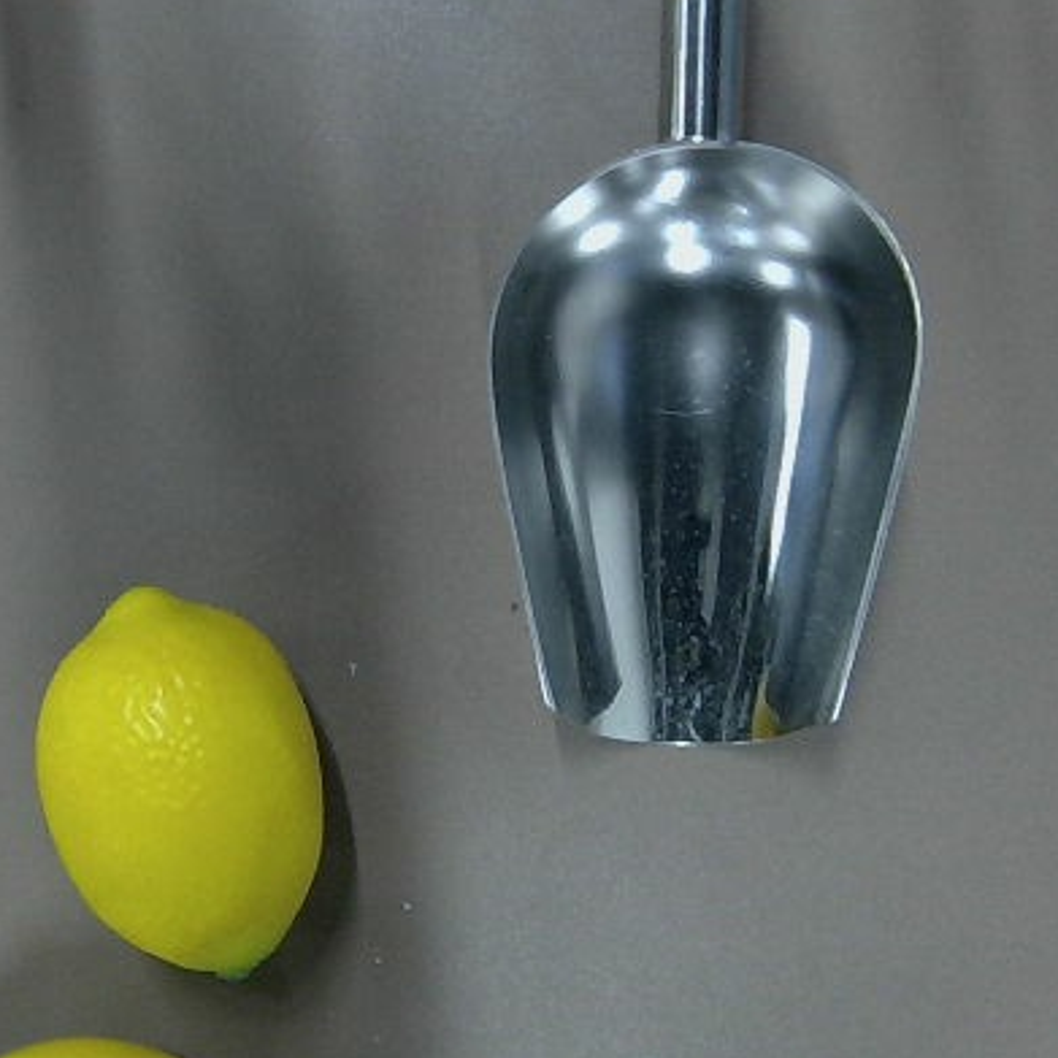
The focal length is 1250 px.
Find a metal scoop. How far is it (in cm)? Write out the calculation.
Pixel: (704, 331)
Edges: (507, 280), (910, 280)
Size in the image = 910 - 507 = 403 px
Physical size ≈ 9.0 cm
Depth = focal length × physical size / size in the image = 1250 × 9.0 / 403 = 27.9 cm
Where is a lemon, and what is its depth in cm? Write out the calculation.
Pixel: (174, 748)
Edges: (128, 939), (236, 616)
Size in the image = √((236 - 128)² + (939 - 616)²) = 341 px
Physical size ≈ 7.7 cm
Depth = focal length × physical size / size in the image = 1250 × 7.7 / 341 = 28.2 cm
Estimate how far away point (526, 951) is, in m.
0.328
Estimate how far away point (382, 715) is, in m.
0.334
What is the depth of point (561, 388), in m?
0.293
